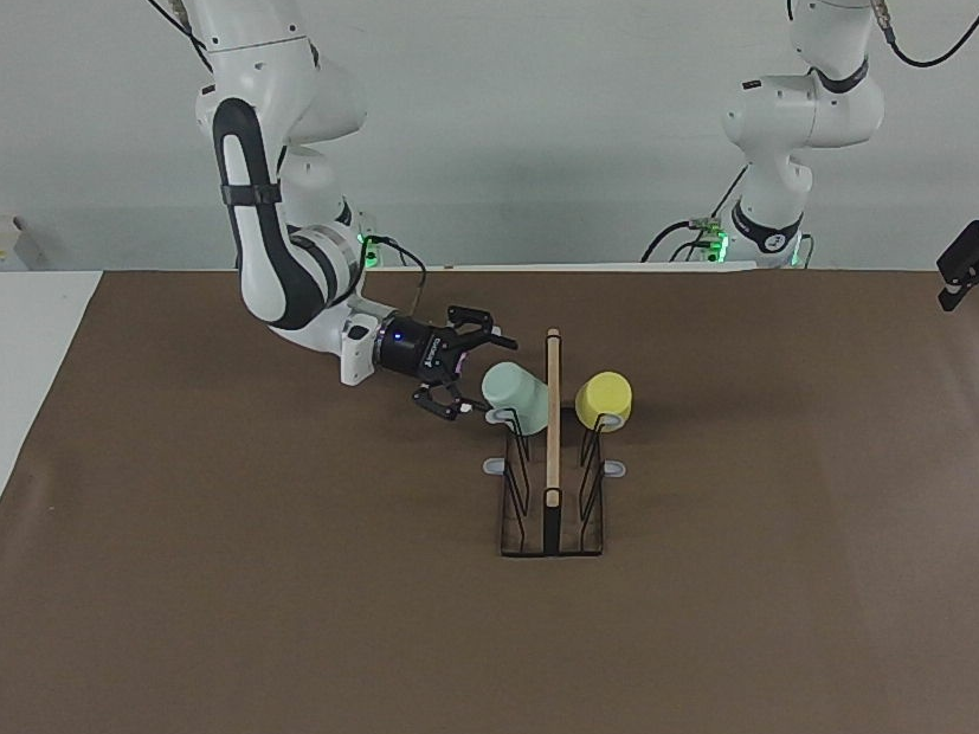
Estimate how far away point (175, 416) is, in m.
1.06
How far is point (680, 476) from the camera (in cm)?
101.8
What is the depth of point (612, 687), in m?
0.85
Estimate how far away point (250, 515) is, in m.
0.97
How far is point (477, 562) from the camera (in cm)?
93.7
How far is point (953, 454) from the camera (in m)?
1.05
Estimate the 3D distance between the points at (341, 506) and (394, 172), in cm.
109.9
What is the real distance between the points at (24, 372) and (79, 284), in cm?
18.7
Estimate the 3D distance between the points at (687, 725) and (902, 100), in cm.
154.9
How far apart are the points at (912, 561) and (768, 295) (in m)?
0.48
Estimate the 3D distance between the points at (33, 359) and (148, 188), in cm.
86.1
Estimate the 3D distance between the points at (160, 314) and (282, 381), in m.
0.26
